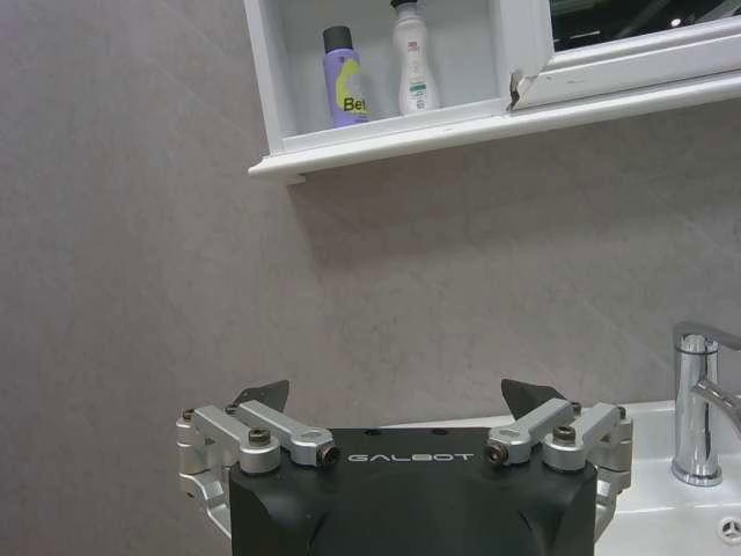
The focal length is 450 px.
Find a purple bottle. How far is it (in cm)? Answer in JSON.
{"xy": [349, 107], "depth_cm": 53.5}
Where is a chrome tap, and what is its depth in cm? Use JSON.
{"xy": [696, 466], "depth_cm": 53.5}
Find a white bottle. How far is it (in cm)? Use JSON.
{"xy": [418, 93], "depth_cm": 53.9}
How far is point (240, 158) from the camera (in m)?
0.642
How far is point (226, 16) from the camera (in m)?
0.619
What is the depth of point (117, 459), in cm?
74.0
